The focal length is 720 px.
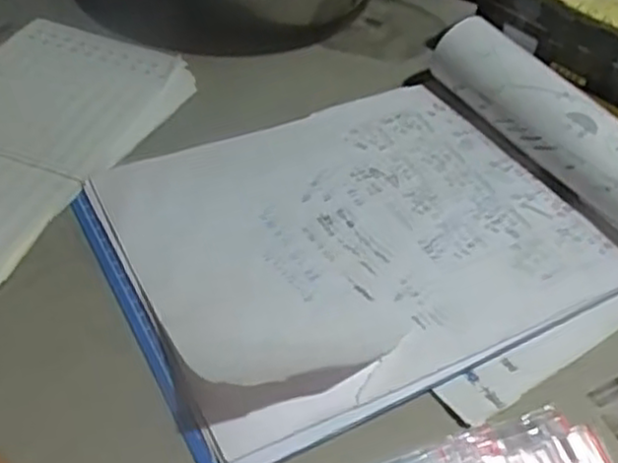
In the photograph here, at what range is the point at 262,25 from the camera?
2.009ft

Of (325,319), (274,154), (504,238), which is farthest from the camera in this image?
(274,154)

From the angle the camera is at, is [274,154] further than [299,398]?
Yes

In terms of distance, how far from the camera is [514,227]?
44.0 centimetres

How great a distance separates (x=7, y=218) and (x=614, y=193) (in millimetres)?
361

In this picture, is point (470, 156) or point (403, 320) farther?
point (470, 156)

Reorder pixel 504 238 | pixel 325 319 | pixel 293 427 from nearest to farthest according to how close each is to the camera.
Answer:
1. pixel 293 427
2. pixel 325 319
3. pixel 504 238

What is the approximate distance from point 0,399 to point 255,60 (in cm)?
35.3

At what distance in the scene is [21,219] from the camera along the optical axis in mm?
427

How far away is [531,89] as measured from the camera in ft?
1.564

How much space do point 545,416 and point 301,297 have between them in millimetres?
139

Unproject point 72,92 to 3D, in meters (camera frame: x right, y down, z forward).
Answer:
(-0.173, -0.102, 0.530)

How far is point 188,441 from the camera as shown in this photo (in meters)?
0.334

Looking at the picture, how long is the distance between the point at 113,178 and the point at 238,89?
15.0 centimetres

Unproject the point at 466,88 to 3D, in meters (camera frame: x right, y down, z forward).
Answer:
(0.110, -0.099, 0.507)

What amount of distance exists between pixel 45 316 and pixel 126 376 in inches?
2.47

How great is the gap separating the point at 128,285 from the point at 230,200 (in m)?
0.086

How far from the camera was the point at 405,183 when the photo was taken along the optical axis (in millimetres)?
465

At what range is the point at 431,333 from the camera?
383 mm

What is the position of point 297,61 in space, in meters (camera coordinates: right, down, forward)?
(-0.010, -0.137, 0.586)

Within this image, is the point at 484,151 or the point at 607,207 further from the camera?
the point at 484,151

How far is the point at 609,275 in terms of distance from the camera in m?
0.420

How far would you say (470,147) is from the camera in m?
0.495
